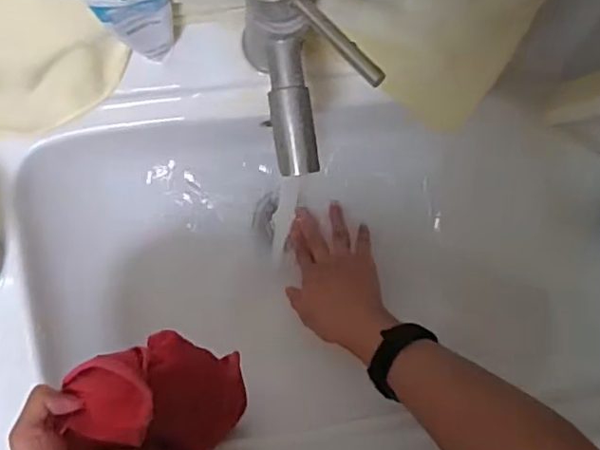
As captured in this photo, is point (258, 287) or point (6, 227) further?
point (258, 287)

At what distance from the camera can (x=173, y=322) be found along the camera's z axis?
0.66 m

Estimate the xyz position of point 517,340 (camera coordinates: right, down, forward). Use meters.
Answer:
(0.207, 0.110, 0.571)

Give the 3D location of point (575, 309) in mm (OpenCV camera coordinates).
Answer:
(270, 82, 589)

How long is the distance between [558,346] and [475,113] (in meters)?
0.24

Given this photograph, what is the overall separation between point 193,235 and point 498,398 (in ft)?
1.22

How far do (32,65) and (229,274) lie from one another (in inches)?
11.19

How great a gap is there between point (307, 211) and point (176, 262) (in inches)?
6.01

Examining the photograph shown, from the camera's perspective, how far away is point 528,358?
57.1 centimetres

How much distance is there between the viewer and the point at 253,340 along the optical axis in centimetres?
66.6

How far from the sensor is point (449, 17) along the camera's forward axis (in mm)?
489

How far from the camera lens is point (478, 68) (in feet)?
1.74

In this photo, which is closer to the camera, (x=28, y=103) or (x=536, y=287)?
(x=28, y=103)

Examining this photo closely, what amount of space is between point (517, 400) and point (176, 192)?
0.41 m

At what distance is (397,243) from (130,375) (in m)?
0.30

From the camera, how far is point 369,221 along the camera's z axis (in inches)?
25.58

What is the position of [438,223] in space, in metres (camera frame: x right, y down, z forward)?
(0.136, -0.001, 0.601)

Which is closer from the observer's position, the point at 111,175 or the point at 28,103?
the point at 28,103

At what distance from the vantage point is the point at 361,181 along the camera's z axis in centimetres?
65.2

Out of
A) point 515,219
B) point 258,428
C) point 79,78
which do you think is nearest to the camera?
point 79,78

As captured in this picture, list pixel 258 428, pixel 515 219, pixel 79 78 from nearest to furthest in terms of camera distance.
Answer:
pixel 79 78 < pixel 515 219 < pixel 258 428

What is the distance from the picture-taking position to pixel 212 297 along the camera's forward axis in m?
0.67

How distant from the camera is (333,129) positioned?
0.66m
